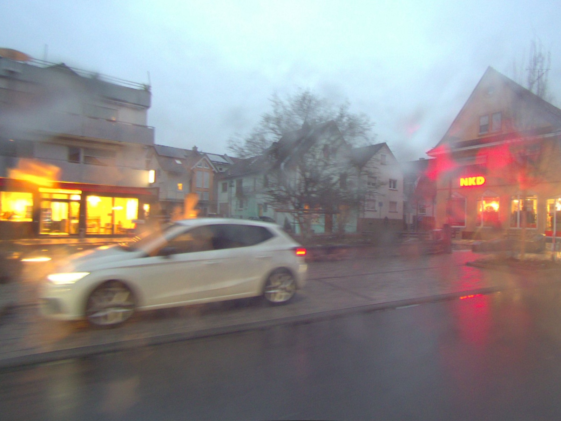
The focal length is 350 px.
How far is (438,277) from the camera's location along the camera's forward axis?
8294 millimetres

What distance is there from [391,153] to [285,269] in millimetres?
37297

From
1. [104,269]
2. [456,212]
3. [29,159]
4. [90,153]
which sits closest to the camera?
[104,269]

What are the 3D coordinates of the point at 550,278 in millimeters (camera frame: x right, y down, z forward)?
(7156, 1720, 8675)

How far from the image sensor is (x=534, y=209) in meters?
23.4

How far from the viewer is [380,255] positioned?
12132 mm

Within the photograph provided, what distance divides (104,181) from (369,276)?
20068 mm

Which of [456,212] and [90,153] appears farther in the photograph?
[456,212]

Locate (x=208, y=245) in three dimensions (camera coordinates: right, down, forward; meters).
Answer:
(-1.15, 0.55, 5.65)

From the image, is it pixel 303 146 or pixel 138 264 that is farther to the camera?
pixel 303 146

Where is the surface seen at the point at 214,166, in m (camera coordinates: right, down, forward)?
(-8.91, -5.73, 47.89)

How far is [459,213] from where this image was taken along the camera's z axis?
27715 millimetres

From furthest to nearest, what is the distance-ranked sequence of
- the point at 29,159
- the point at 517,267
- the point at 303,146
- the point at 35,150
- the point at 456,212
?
the point at 456,212
the point at 35,150
the point at 29,159
the point at 303,146
the point at 517,267

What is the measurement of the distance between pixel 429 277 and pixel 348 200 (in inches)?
327

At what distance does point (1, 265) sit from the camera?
741 cm

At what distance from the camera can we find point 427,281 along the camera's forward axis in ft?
26.2

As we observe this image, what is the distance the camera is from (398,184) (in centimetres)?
4127

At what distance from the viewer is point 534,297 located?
23024 millimetres

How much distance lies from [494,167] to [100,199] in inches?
1233

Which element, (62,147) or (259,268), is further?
(62,147)

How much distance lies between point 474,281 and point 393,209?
34.0 meters

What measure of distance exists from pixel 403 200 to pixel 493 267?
135 ft

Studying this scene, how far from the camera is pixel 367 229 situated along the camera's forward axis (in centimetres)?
1269
